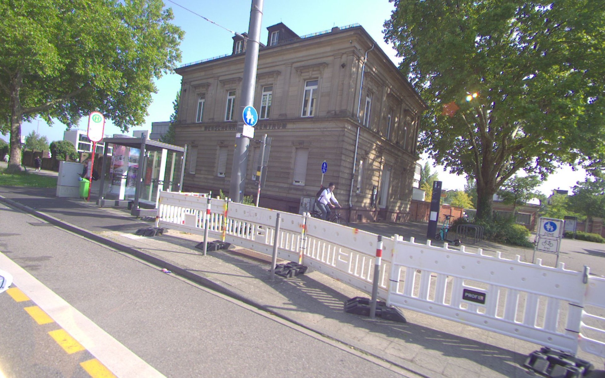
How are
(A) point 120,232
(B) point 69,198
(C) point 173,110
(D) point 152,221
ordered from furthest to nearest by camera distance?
1. (C) point 173,110
2. (B) point 69,198
3. (D) point 152,221
4. (A) point 120,232

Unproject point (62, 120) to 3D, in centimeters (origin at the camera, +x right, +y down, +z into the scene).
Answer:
(-2723, -830, 3503)

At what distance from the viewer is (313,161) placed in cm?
1736

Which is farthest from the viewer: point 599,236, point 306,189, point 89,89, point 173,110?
point 173,110

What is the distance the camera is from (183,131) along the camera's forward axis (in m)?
24.9

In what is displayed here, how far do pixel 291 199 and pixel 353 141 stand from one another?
184 inches

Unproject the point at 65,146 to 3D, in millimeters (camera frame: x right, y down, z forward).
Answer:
(-32179, -6664, 41965)

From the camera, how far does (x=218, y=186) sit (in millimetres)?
22022

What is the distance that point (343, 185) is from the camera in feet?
55.4

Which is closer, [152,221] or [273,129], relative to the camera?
[152,221]

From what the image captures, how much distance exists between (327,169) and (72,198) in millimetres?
11853

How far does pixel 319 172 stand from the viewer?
17.1m

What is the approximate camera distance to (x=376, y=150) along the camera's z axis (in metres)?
19.7

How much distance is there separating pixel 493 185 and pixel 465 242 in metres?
8.18

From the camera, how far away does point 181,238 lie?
7.96 m

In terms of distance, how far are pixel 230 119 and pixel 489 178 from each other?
18888mm

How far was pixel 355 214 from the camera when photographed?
18257mm

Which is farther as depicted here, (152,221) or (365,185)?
(365,185)

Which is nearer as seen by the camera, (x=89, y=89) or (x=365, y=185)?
(x=365, y=185)

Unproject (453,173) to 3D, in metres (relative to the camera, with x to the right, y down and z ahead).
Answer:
(15.16, -2.38, 31.47)

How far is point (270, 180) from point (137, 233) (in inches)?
467

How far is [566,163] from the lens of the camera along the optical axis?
81.0ft

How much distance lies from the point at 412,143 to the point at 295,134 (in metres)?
12.2
